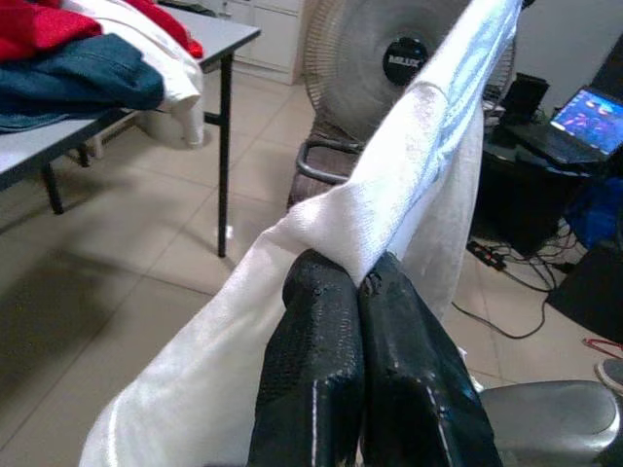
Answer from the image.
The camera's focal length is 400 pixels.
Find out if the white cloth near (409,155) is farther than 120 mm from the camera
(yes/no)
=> no
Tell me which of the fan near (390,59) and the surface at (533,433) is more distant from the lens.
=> the fan near (390,59)
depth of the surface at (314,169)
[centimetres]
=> 105.1 cm
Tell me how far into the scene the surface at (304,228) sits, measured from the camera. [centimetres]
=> 8.7 cm
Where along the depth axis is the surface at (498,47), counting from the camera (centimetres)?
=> 12.8 cm
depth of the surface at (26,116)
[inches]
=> 15.9 in
